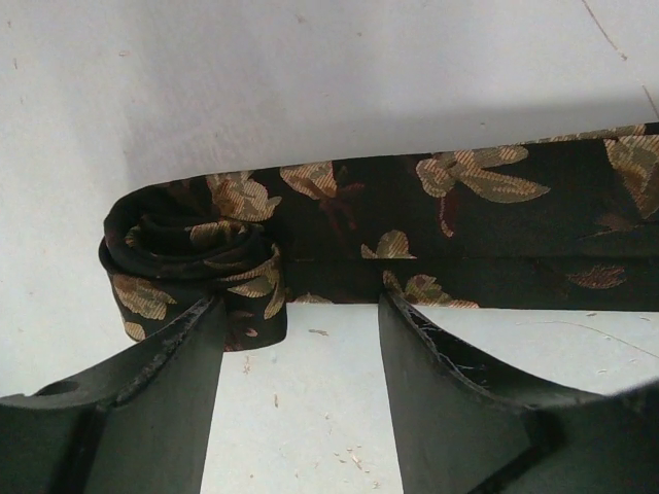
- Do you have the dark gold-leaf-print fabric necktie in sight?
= yes
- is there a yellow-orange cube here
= no
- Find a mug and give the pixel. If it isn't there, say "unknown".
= unknown
